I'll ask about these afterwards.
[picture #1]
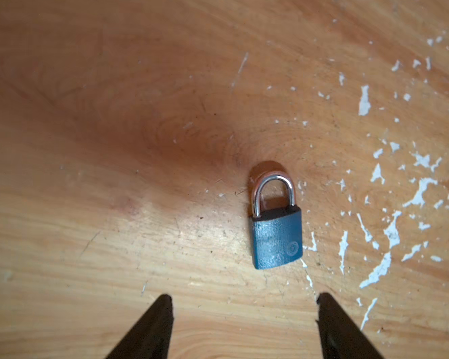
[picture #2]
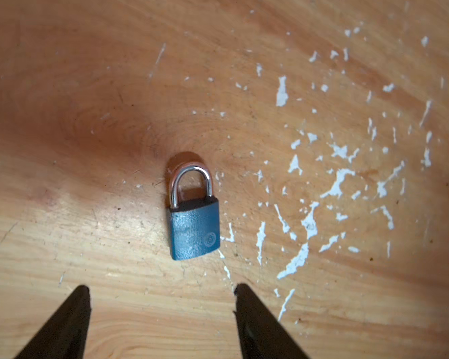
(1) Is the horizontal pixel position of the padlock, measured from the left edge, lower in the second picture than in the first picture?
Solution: yes
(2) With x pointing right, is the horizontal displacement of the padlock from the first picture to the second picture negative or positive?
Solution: negative
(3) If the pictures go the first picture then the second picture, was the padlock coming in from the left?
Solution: no
